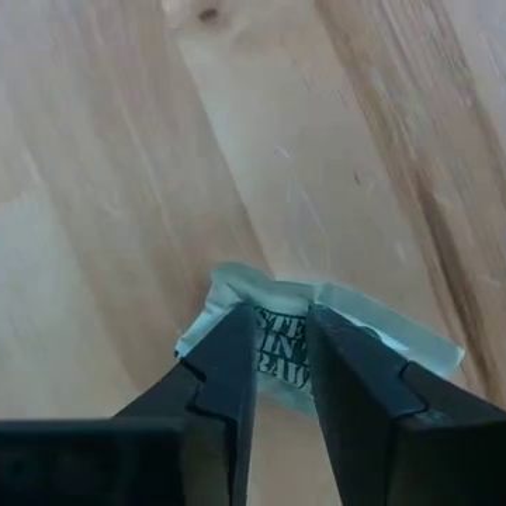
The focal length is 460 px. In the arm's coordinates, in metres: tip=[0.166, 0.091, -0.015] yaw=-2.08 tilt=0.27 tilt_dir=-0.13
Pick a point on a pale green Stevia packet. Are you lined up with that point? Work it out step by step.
Pale green Stevia packet: at (281, 300)
Where the gripper would land: (293, 328)
Error right in the image ≈ -0.002 m
Error up in the image ≈ 0.008 m
Image right, in the arm's axes = (cos(yaw), sin(yaw)) = (cos(-2.08), sin(-2.08)) = (-0.487, -0.873)
Image up, in the arm's axes = (-sin(yaw), cos(yaw)) = (0.873, -0.487)
Move = error right · image right + error up · image up = -0.002 · (-0.487, -0.873) + 0.008 · (0.873, -0.487) = (0.008, -0.002) m
Target = tip + move = (0.166, 0.091) + (0.008, -0.002) = (0.174, 0.089) m
Length of the move = √(0.008² + (-0.002)²) = 0.008 m
Lined up (within 0.02 m)? 0.008 < 0.02, so yes
